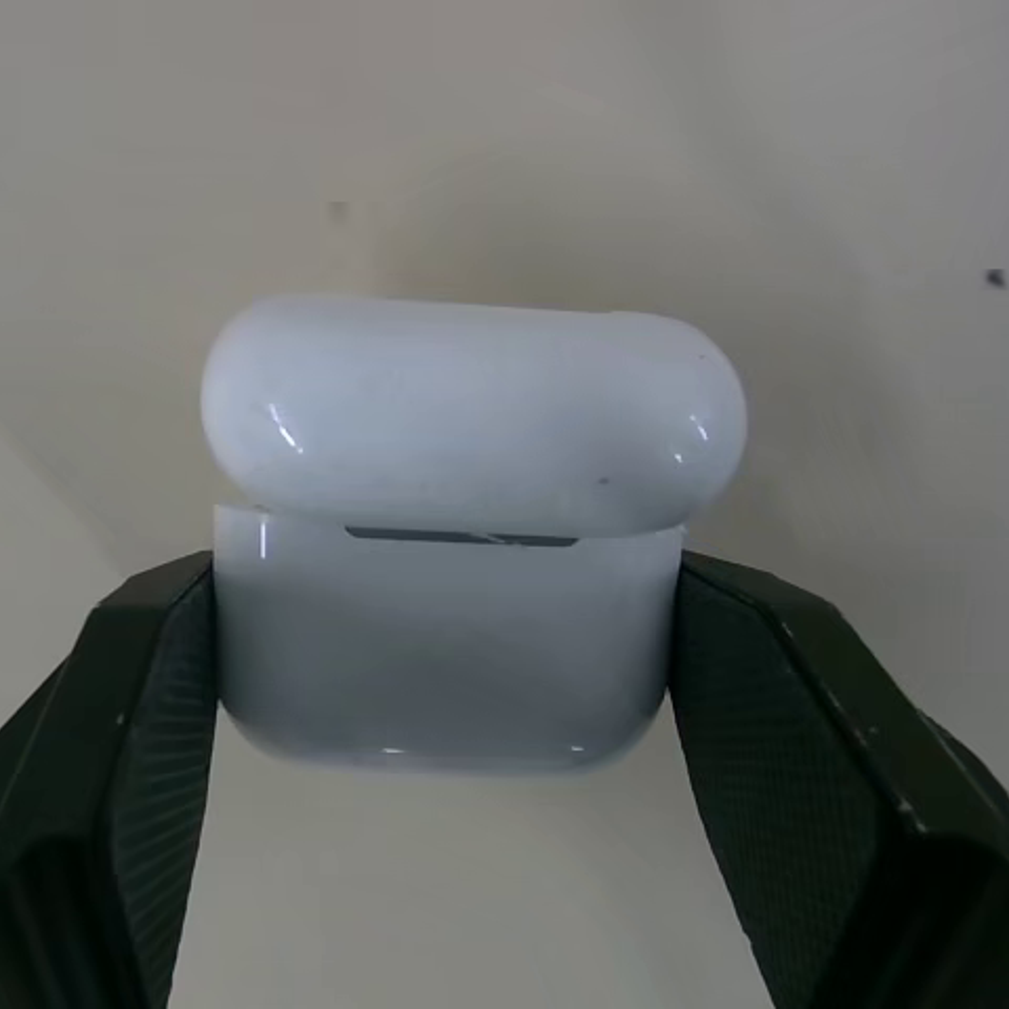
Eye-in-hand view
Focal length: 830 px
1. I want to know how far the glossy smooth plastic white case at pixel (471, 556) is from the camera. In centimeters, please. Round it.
8 cm
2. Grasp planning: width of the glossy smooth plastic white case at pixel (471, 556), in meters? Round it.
0.05 m
